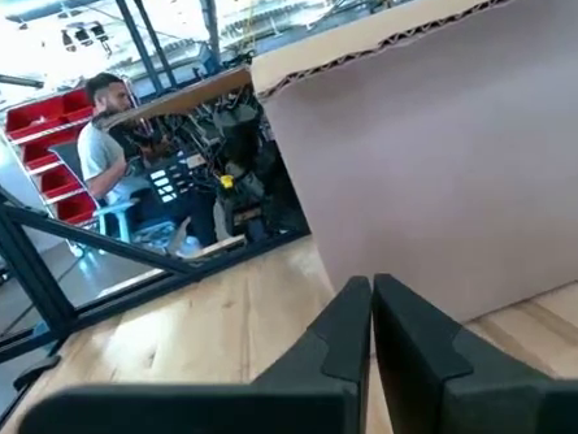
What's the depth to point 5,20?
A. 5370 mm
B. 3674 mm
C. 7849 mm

B

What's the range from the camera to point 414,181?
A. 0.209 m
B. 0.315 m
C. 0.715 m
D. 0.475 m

B

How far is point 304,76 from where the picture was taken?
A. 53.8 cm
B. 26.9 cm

B

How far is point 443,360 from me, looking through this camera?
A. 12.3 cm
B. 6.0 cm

B

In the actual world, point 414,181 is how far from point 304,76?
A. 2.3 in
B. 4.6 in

B

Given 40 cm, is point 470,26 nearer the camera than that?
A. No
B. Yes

B

